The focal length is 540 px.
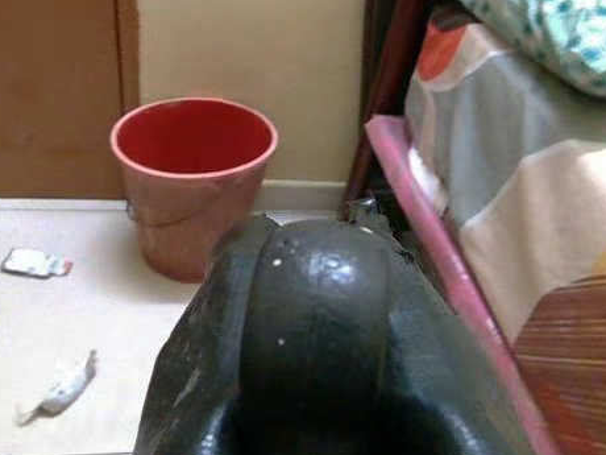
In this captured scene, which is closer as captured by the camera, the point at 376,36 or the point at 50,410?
the point at 50,410

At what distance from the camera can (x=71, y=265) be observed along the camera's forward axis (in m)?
1.06

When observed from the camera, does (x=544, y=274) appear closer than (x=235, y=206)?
Yes

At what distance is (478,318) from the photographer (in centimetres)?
66.0

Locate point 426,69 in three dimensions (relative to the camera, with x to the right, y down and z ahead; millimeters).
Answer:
(198, -256, 867)

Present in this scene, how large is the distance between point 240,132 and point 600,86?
0.66m

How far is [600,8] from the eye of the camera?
57.0cm

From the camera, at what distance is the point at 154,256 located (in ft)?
3.40

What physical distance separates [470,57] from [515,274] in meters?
0.32

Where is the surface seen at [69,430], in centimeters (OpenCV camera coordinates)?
(-36.3, 31.5, 82.7)

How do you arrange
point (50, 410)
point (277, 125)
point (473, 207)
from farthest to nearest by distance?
1. point (277, 125)
2. point (50, 410)
3. point (473, 207)

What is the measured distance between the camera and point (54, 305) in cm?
98.7

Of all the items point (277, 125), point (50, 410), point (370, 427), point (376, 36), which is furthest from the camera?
point (277, 125)

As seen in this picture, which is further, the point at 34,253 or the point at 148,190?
the point at 34,253

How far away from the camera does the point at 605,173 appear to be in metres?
0.54

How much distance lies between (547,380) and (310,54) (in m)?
0.73

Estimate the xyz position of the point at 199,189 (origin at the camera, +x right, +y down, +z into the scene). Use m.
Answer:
(-0.175, -0.066, 0.902)

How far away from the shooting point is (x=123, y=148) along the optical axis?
3.161ft

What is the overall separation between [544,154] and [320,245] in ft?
1.98

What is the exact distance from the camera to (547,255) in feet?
1.92

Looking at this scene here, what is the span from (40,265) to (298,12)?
70.4 centimetres

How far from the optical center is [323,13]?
3.263 ft
